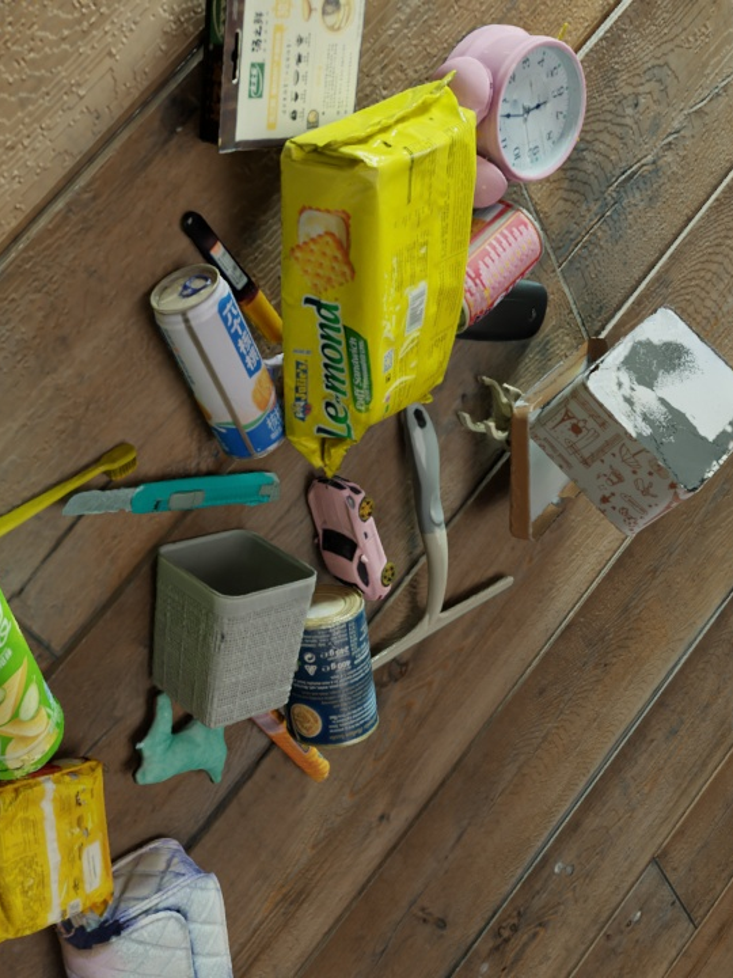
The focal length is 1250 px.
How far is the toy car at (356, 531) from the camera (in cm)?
98.3
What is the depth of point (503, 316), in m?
1.016
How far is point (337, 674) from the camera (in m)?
0.952
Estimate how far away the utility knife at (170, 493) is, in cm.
88.3
